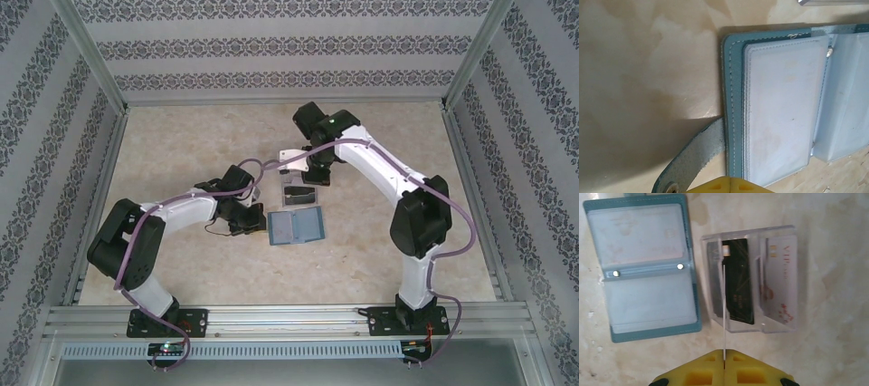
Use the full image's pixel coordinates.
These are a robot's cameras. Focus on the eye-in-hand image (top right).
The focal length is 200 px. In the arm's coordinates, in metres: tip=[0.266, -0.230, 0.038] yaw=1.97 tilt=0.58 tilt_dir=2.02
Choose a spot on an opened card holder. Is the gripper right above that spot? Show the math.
Opened card holder: pixel (734, 108)
Going straight down, the gripper lands at: (707, 161)
Offset right in the image ≈ 0.015 m
Offset up in the image ≈ 0.030 m
Image right, in the arm's axes = (cos(yaw), sin(yaw)) = (cos(1.97), sin(1.97)) = (-0.389, 0.921)
Image up, in the arm's axes = (-sin(yaw), cos(yaw)) = (-0.921, -0.389)
Move = offset right · image right + offset up · image up = 0.015 · (-0.389, 0.921) + 0.030 · (-0.921, -0.389) = (-0.033, 0.002) m
Goal = tip + move = (0.266, -0.230) + (-0.033, 0.002) = (0.233, -0.228) m
Distance to move = √((-0.033)² + 0.002²) = 0.033 m
Lined up (within 0.02 m)? 0.033 ≥ 0.02, so no
